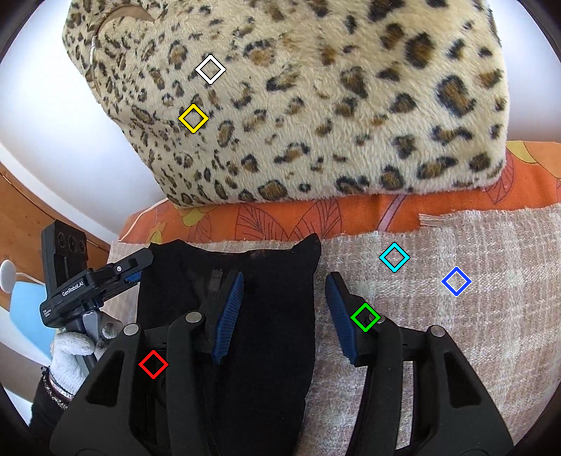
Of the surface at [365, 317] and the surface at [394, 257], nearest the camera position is the surface at [365, 317].
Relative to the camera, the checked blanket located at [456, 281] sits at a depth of 0.08 m.
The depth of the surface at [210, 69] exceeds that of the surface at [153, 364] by 0.05 m.
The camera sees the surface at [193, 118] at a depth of 0.15 m.
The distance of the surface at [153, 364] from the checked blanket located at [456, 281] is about 0.14 m.
